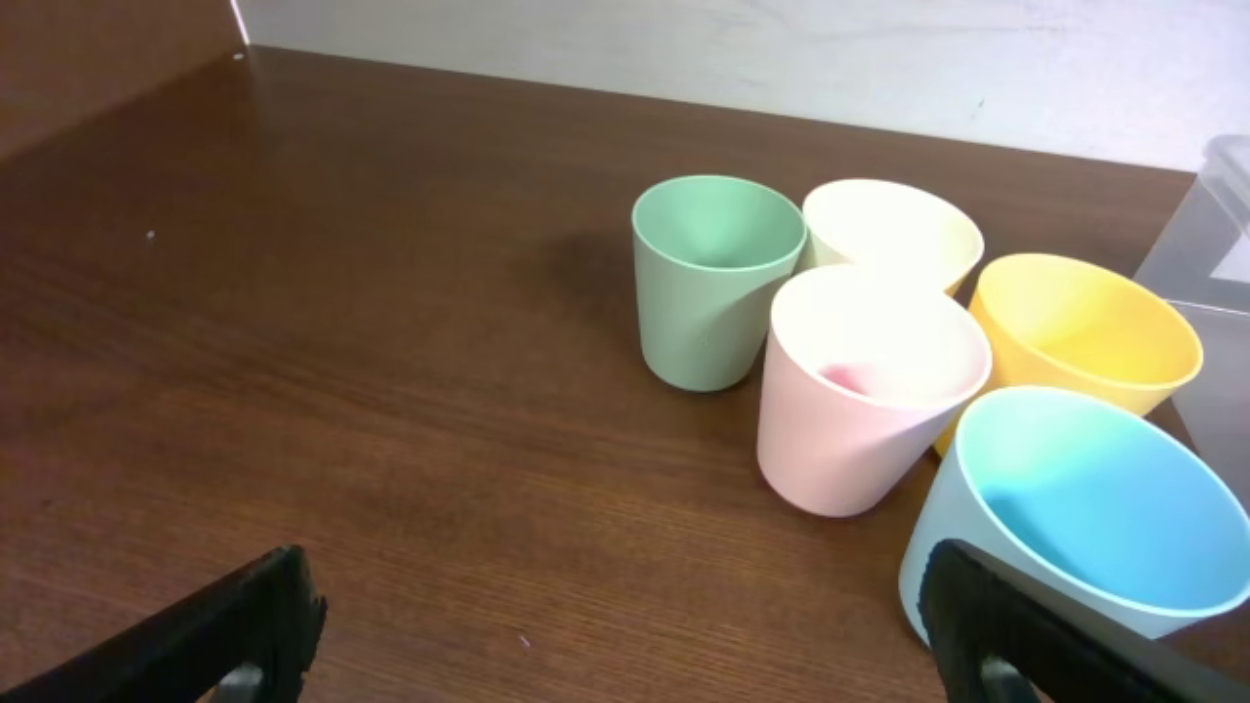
Q: If the soft pink plastic cup located at x=879, y=358 were moved slightly leftward in the frame, would it get farther from the round blue plastic cup located at x=1075, y=491 in the image?
A: Yes.
Q: If rows were numbered upward starting from the bottom edge, which of the round blue plastic cup located at x=1075, y=491 or the green cup located at x=717, y=225 would be in a higher-numbered row?
A: The green cup.
Q: Looking from the camera, on which side of the round blue plastic cup located at x=1075, y=491 would you fail to find the green cup located at x=717, y=225, right or left?
A: Right.
